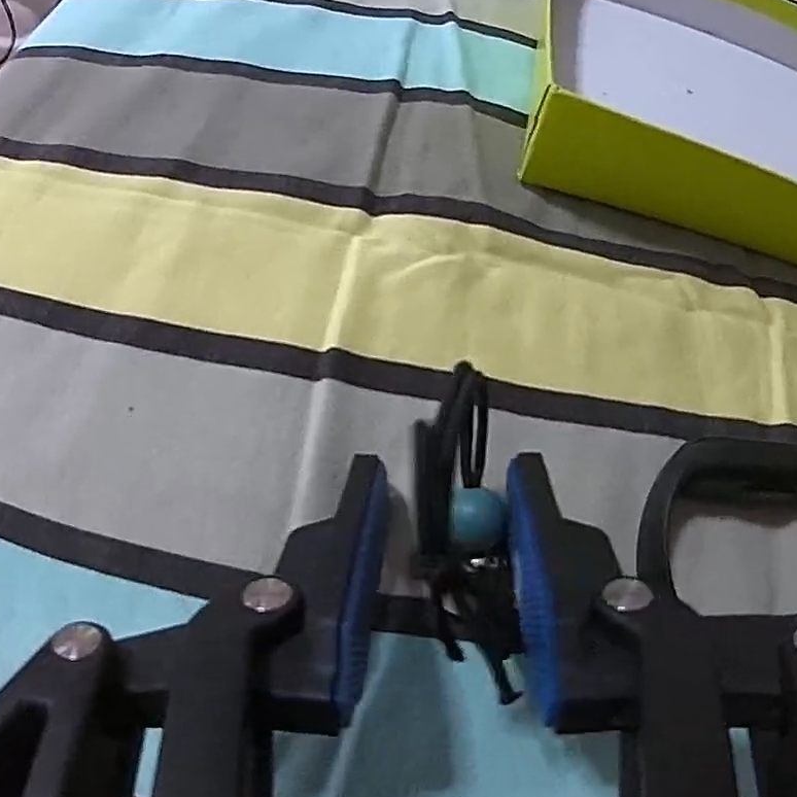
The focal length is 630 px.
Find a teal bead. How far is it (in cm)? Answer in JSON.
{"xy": [479, 510], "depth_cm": 11.6}
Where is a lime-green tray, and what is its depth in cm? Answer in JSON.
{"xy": [696, 96], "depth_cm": 23.0}
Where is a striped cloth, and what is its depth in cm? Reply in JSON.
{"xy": [215, 240], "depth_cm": 15.5}
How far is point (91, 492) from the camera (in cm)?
11.5
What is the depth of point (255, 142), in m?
0.177
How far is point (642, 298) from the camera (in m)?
0.169
